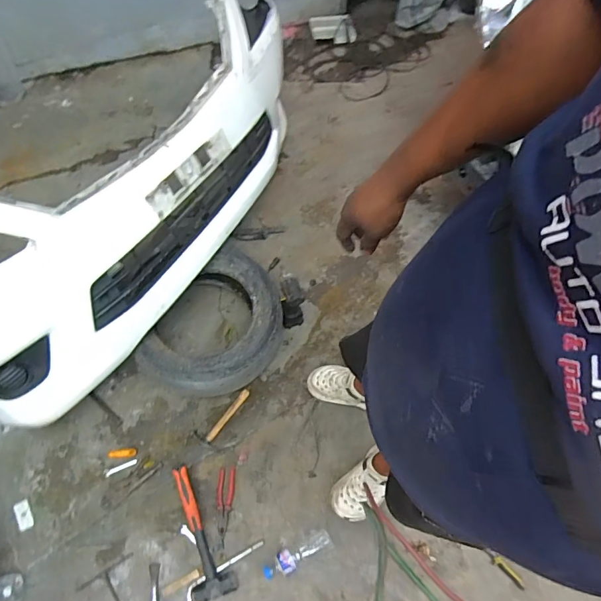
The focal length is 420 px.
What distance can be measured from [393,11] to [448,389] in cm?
252.8

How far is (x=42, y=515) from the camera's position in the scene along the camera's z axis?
1156 millimetres

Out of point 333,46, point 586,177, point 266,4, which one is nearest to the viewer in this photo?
point 586,177

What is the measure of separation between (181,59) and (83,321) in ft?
5.084

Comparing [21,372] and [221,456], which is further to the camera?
[221,456]

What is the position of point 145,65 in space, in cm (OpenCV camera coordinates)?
(-74.7, -110.0, 206.0)

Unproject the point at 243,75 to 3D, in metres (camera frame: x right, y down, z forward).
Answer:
(-0.193, -0.724, 1.436)

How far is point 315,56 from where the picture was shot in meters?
2.167

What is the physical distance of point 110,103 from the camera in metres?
1.907

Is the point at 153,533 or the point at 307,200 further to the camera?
the point at 307,200

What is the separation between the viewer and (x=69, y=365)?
1150 millimetres

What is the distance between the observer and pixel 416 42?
2.339 metres

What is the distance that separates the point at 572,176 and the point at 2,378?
130.5 centimetres

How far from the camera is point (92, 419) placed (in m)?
1.302

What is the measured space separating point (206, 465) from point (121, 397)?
0.379 metres

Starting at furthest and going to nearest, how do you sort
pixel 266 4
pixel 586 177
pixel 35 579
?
pixel 266 4, pixel 35 579, pixel 586 177

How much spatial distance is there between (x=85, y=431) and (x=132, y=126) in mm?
1325

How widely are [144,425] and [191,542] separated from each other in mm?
399

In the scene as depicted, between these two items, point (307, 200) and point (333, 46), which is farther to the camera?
point (333, 46)

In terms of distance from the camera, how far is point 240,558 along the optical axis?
1136mm

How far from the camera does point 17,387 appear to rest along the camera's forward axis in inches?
43.27

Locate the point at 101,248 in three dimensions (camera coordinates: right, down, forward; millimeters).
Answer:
(-550, -138, 1127)

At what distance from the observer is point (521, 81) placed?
42.8 cm
